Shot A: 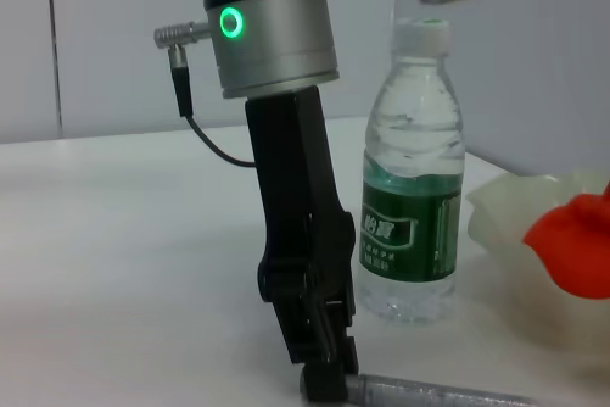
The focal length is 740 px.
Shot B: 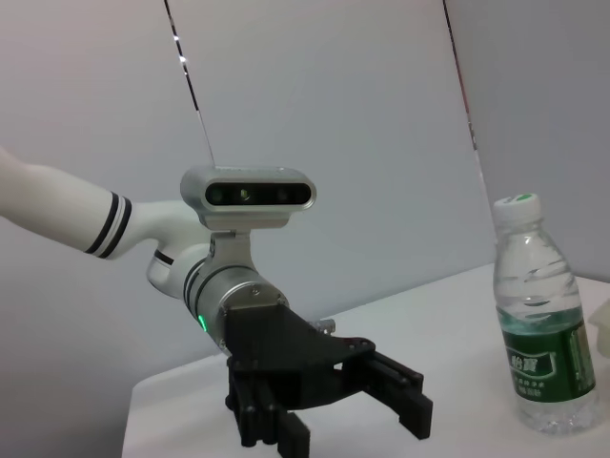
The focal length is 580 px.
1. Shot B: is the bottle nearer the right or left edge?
right
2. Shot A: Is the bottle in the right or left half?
right
